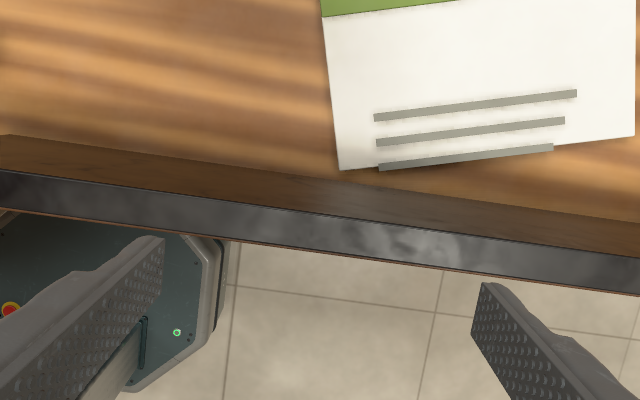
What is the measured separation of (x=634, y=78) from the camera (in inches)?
19.31

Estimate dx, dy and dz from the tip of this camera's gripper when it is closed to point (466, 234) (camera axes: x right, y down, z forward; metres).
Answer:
(0.107, -0.010, 0.161)

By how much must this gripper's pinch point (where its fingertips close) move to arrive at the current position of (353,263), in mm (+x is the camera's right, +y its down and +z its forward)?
(98, 150, 1256)

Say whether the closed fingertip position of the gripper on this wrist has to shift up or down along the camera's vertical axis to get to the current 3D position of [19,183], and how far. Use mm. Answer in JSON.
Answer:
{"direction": "up", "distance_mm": 48}

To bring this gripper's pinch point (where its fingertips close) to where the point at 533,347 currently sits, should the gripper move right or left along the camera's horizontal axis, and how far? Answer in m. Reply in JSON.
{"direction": "right", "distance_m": 0.065}

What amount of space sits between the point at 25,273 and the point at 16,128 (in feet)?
2.722

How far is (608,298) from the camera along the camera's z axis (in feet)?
4.861

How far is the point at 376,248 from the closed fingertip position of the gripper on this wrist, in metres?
0.168

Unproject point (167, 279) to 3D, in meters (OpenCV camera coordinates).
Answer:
(-0.366, 0.191, 1.198)

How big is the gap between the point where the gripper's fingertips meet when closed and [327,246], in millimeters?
163

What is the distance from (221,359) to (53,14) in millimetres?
1236

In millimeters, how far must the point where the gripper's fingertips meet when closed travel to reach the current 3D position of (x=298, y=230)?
162

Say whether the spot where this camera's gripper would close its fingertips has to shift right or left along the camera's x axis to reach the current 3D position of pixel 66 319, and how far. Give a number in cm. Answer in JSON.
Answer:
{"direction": "left", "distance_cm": 6.5}

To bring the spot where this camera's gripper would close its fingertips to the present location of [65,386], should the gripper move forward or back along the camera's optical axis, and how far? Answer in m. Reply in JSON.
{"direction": "back", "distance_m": 0.079}

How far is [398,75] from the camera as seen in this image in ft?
1.609

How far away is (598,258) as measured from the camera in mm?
369

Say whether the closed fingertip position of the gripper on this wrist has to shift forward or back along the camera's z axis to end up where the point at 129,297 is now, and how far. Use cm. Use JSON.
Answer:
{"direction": "back", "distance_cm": 4.0}

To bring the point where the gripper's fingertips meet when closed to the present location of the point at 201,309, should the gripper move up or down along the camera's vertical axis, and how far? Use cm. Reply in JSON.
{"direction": "down", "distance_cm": 23.1}

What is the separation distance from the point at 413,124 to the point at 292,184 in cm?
14.0

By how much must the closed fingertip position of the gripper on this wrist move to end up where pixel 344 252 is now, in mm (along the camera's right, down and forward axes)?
(18, 3, 164)
